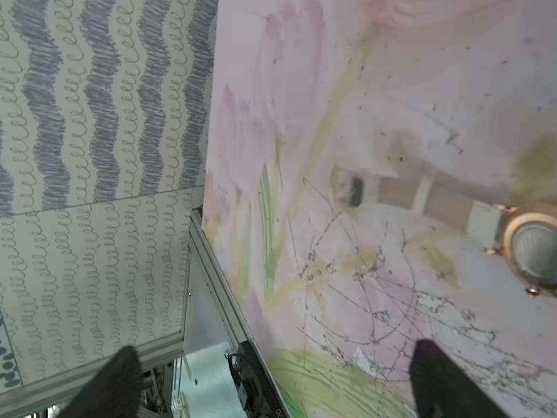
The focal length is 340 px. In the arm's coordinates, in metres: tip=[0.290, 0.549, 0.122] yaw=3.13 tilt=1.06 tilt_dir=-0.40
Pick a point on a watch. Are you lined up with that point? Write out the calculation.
Watch: at (548, 245)
Where the gripper would land, going straight down: (483, 277)
Offset right in the image ≈ 0.023 m
Offset up in the image ≈ 0.020 m
Image right, in the arm's axes = (cos(yaw), sin(yaw)) = (cos(3.13), sin(3.13)) = (-1.000, 0.012)
Image up, in the arm's axes = (-sin(yaw), cos(yaw)) = (-0.012, -1.000)
Move = offset right × image right + offset up × image up = 0.023 × (-1.000, 0.012) + 0.020 × (-0.012, -1.000) = (-0.023, -0.020) m
Target = tip + move = (0.290, 0.549) + (-0.023, -0.020) = (0.267, 0.529) m
Distance to move = √((-0.023)² + (-0.020)²) = 0.030 m
Lined up (within 0.02 m)? 0.030 ≥ 0.02, so no
